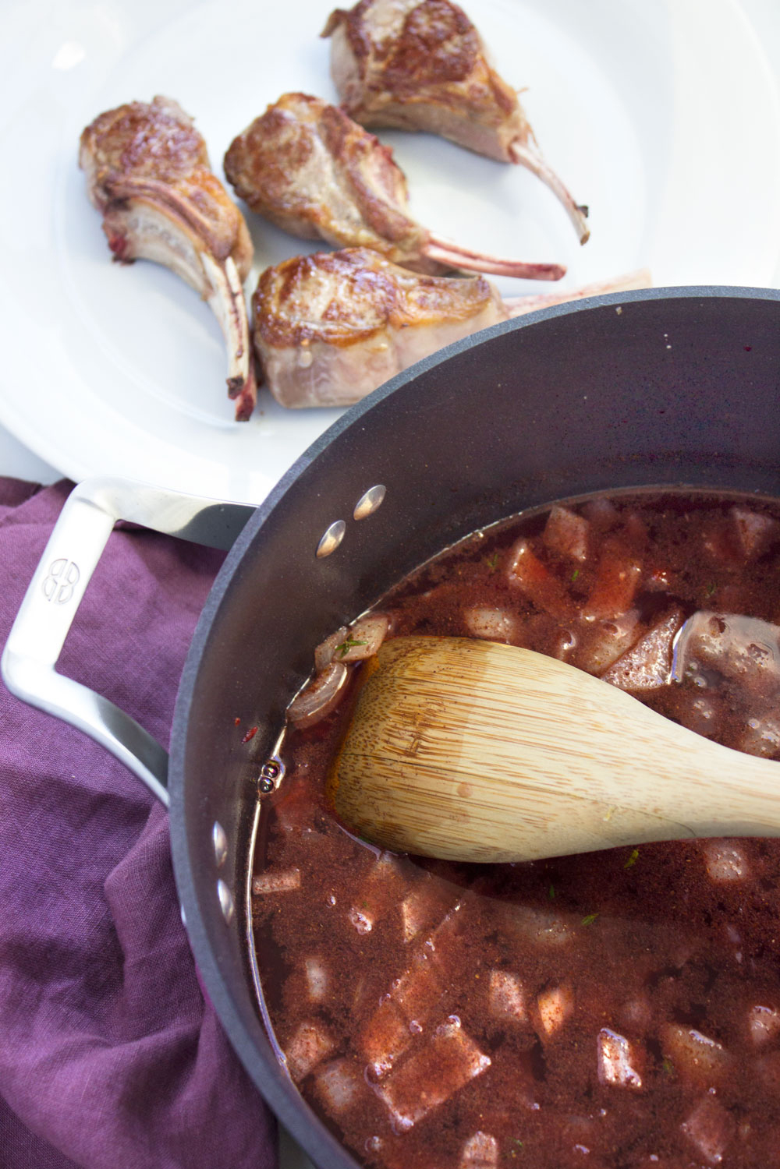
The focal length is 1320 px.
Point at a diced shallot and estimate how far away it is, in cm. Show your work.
Position in the image: (431, 1075)
Edges: (389, 1114), (473, 1040)
Span in pixels = √((473 - 389)² + (1114 - 1040)²) = 112 px
Physical span ≈ 2.0 cm
Distance from the camera = focal length · physical span / span in pixels = 1320 · 2.0 / 112 = 23.6 cm
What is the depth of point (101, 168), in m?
0.305
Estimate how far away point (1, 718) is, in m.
0.263
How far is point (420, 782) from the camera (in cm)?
24.2
